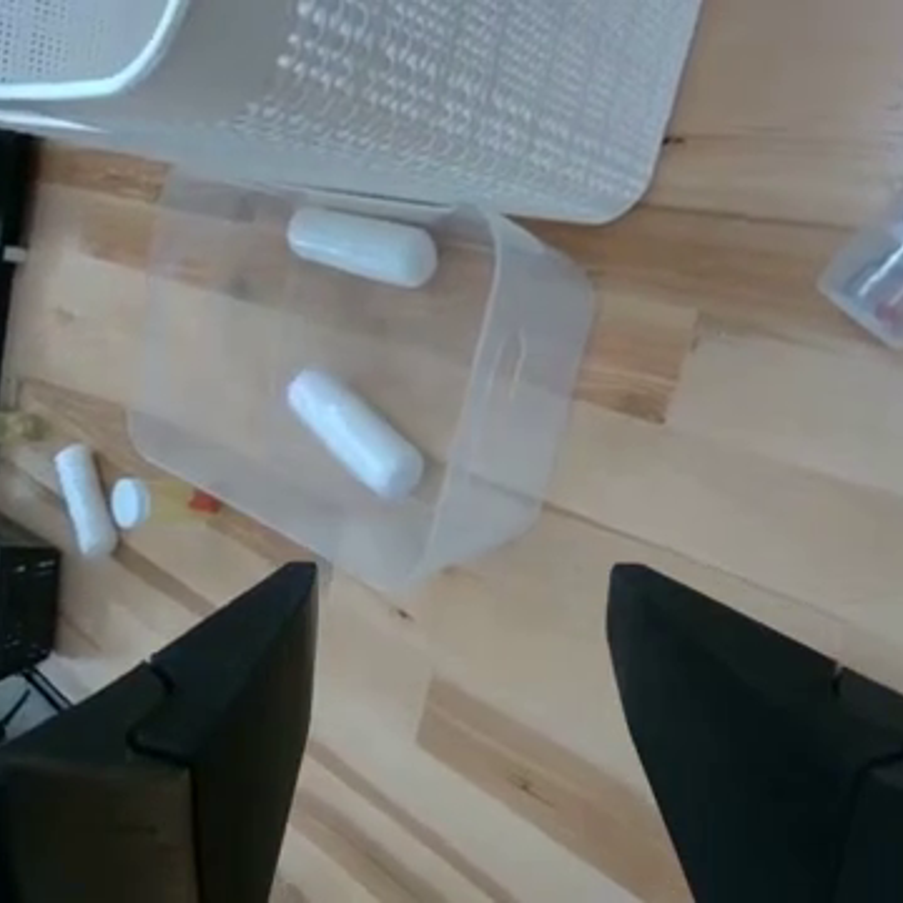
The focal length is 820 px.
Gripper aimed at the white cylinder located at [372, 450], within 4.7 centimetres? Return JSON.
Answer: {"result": false}
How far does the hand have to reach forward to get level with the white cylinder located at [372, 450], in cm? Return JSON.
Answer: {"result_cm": 25.0}
